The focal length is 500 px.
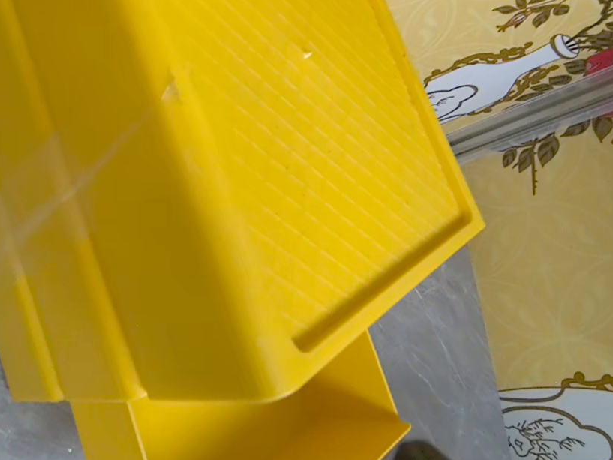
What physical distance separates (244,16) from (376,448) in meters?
0.257

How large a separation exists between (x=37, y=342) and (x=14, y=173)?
0.286ft

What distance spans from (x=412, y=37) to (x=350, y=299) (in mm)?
589

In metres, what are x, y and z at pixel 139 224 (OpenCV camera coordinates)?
(-0.059, -0.001, 0.173)

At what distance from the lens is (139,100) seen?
15.4 centimetres

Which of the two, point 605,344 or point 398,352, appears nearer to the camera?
point 398,352

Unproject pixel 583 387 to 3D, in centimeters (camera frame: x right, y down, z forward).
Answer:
(33.6, 18.7, 82.5)

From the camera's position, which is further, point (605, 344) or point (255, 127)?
point (605, 344)

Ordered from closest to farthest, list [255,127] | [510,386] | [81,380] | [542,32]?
[255,127] < [81,380] < [542,32] < [510,386]

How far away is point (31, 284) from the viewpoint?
0.765 feet

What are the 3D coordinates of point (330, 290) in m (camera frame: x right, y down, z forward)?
(0.006, 0.020, 0.195)

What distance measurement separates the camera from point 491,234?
36.64 inches

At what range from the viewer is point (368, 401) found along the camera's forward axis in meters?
0.383

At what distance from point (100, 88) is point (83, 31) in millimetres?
20

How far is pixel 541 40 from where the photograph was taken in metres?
0.765

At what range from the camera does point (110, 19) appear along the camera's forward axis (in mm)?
149

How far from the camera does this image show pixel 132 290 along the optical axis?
7.36 inches

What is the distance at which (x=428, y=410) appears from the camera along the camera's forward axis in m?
0.657

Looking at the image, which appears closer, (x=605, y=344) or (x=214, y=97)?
(x=214, y=97)

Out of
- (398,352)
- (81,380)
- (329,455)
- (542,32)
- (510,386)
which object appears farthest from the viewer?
(510,386)

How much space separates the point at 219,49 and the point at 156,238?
6.9 cm

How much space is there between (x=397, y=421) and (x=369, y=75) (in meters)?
0.217

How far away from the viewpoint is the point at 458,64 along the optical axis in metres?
0.789
